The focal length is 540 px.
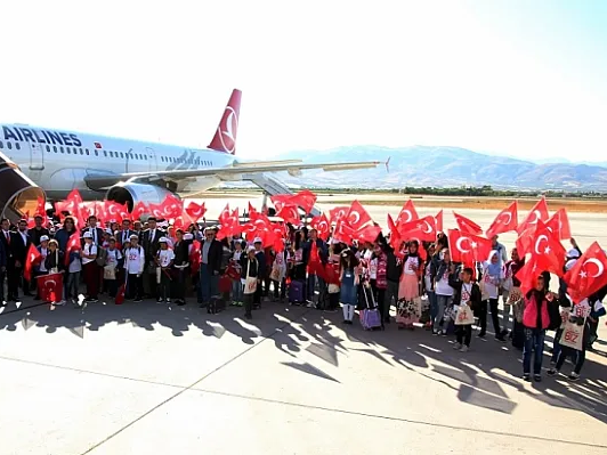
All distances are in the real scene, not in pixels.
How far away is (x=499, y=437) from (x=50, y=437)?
4.31 metres

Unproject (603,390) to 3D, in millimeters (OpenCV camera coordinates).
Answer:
(3759, 2056, 7146)

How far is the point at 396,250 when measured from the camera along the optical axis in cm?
1108

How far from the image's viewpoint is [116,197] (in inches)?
776

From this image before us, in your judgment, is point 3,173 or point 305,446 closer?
point 305,446

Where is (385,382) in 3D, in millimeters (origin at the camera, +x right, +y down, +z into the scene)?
(1013, 1941, 6891)

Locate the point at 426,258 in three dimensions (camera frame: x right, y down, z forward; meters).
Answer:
(2.42, 0.61, 10.99)

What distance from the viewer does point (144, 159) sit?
2537 centimetres

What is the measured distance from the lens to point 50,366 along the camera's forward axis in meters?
6.78

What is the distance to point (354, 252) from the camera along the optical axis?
10.9m

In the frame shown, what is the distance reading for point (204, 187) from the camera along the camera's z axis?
2782 cm

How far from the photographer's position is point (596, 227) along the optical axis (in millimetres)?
33753

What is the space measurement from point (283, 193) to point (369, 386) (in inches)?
821

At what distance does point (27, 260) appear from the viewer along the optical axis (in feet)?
35.5

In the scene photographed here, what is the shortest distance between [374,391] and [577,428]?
2113mm

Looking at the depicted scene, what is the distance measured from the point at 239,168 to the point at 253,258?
46.0 ft

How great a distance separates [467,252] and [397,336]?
6.17ft

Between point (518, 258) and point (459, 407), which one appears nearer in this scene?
point (459, 407)

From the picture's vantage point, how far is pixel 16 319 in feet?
29.7

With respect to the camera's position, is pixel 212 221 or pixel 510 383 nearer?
pixel 510 383

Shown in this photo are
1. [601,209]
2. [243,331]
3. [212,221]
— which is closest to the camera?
[243,331]

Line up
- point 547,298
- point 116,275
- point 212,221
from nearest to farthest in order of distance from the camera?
point 547,298 < point 116,275 < point 212,221

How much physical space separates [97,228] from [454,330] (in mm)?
7639
